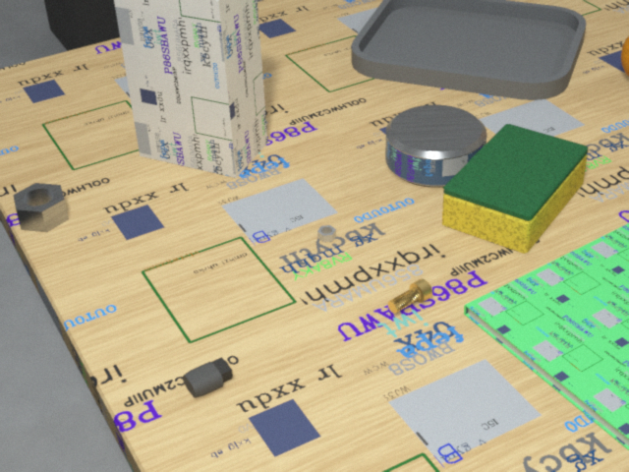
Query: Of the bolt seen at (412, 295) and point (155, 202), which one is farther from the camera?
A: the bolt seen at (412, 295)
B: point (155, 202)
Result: B
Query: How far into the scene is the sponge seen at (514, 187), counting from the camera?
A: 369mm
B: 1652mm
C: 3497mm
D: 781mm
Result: D
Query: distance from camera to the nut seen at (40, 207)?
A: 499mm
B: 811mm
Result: B
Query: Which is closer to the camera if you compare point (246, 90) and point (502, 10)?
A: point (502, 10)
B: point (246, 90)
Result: B
